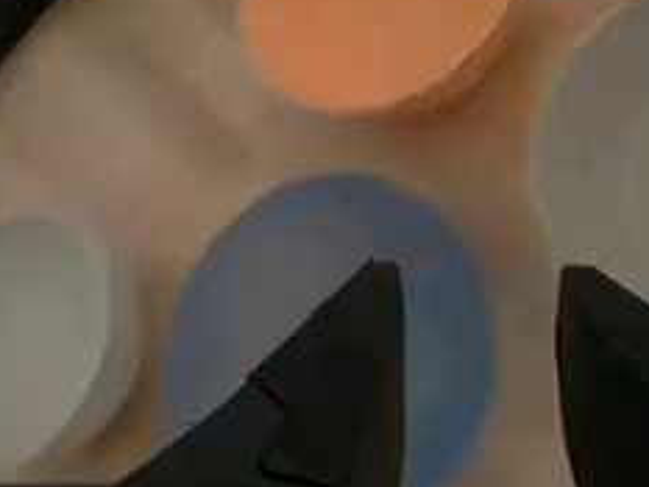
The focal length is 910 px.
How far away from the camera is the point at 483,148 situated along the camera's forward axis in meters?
0.49

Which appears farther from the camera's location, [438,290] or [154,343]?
[154,343]

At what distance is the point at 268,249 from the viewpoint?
0.46m

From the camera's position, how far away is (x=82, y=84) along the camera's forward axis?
0.65 meters

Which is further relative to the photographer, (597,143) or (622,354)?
(597,143)

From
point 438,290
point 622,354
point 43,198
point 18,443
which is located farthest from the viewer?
point 43,198

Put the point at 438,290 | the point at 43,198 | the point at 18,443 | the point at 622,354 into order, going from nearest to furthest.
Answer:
the point at 622,354 < the point at 438,290 < the point at 18,443 < the point at 43,198

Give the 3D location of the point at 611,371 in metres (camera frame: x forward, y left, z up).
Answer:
(0.081, -0.026, -0.011)

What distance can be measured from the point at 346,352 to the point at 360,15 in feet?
1.56

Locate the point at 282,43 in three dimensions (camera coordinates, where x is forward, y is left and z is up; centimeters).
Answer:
(51.3, 2.3, 11.5)

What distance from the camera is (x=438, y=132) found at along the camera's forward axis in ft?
1.66

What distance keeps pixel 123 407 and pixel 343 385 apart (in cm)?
50.3

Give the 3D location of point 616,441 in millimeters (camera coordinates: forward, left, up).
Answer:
(81, -26, -17)

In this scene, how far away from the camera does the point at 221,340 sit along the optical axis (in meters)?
0.47

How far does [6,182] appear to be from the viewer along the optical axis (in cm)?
66.0

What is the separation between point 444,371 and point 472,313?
0.03 m

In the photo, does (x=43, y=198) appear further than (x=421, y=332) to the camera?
Yes

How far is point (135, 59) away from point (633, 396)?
0.60 m

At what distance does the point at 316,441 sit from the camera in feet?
0.22

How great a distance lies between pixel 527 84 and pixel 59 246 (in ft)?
0.97

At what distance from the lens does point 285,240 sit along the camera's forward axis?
456 mm

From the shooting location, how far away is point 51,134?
652mm
